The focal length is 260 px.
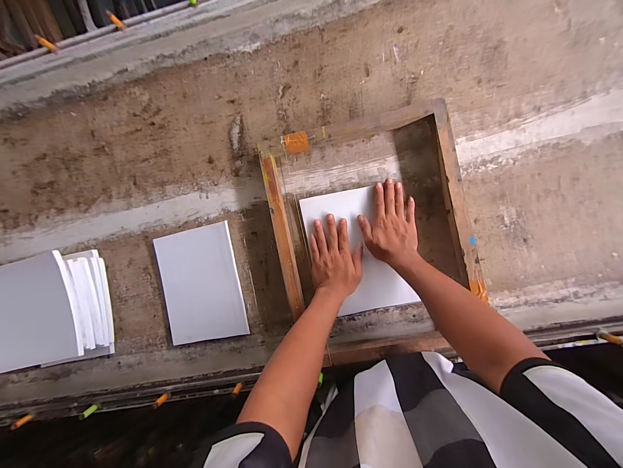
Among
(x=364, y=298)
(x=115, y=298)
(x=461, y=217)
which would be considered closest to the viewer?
(x=461, y=217)

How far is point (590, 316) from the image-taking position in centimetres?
53.1

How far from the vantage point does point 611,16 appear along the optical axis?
20.42 inches

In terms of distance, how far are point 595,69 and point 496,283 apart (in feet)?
1.528

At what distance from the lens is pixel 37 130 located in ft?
2.254

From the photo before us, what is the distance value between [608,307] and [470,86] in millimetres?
524

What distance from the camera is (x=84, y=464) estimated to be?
107.6 cm

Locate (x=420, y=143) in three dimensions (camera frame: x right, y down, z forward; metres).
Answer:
(0.239, -0.200, 0.583)

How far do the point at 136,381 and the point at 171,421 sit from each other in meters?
0.639

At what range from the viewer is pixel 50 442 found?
1.135 metres

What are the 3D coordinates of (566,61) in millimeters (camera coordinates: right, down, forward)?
(517, -350, 537)

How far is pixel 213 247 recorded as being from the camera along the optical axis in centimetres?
63.8

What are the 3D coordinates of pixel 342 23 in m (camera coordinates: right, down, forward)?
(0.071, -0.472, 0.594)

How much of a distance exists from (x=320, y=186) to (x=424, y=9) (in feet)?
1.433

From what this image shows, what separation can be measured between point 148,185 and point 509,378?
790mm

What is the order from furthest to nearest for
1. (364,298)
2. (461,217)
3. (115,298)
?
(115,298)
(364,298)
(461,217)

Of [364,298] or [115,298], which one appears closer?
[364,298]

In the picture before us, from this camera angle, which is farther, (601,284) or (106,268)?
(106,268)

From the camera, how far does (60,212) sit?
2.247 ft

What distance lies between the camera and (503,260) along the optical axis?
55.8cm

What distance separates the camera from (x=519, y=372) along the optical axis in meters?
0.319

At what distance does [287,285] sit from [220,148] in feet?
1.202
